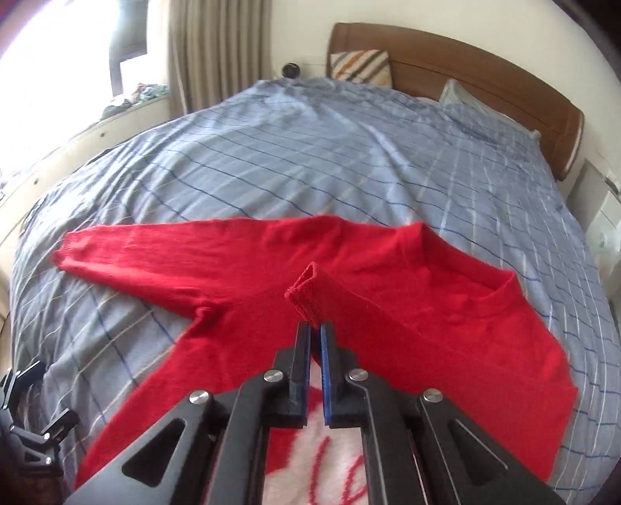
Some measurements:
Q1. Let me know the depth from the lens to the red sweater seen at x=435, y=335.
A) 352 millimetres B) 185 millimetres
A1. B

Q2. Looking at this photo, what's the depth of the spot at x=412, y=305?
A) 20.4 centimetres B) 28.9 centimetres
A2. A

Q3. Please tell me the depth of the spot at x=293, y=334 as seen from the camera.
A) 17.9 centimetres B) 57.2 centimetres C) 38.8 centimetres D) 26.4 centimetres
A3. A

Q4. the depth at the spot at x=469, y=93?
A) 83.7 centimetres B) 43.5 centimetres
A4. A

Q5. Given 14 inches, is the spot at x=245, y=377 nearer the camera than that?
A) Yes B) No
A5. A

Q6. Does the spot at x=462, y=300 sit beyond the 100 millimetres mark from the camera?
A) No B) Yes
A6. B

